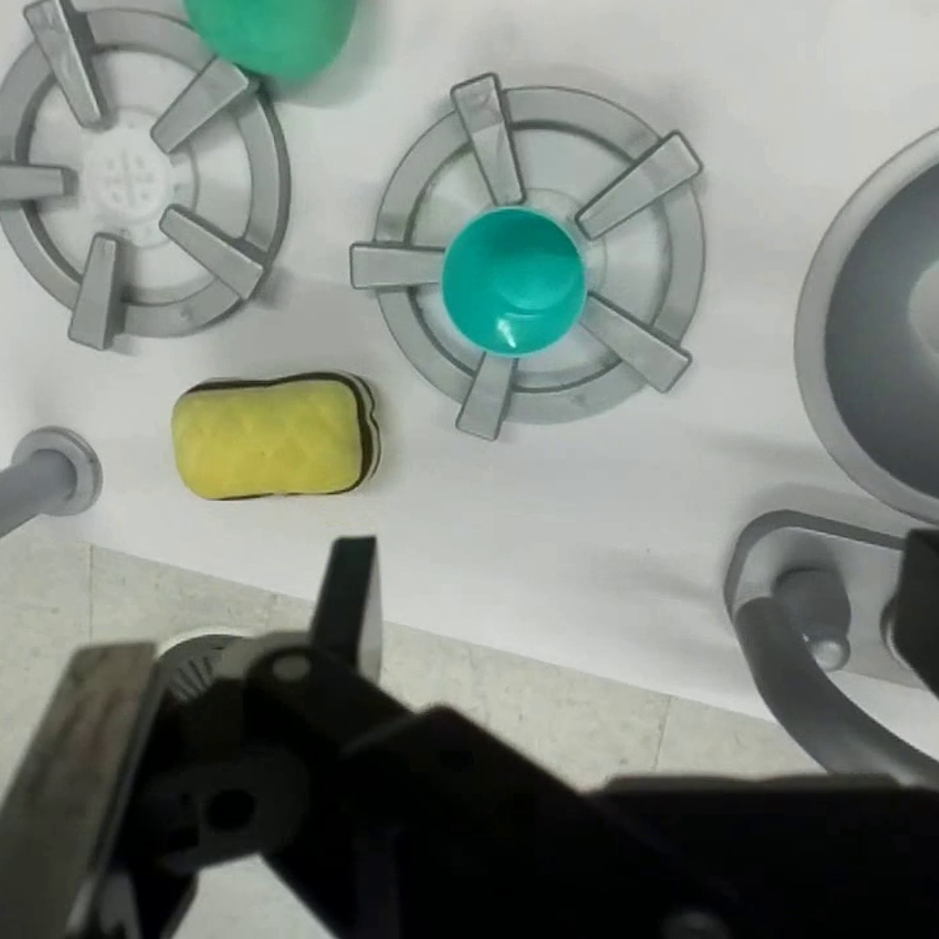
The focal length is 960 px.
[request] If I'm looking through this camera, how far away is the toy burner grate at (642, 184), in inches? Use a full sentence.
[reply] In this image, the depth of the toy burner grate at (642, 184) is roughly 15.2 in.
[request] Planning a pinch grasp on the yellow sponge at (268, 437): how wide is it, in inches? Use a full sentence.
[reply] The yellow sponge at (268, 437) is roughly 2.1 in across.
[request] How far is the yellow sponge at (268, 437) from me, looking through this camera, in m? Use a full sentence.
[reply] The depth of the yellow sponge at (268, 437) is 0.430 m.
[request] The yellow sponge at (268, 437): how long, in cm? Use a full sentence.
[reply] The length of the yellow sponge at (268, 437) is about 9.5 cm.
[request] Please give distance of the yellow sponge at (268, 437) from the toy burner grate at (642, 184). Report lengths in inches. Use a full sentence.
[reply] The real-world distance between the yellow sponge at (268, 437) and the toy burner grate at (642, 184) is approximately 7.7 in.
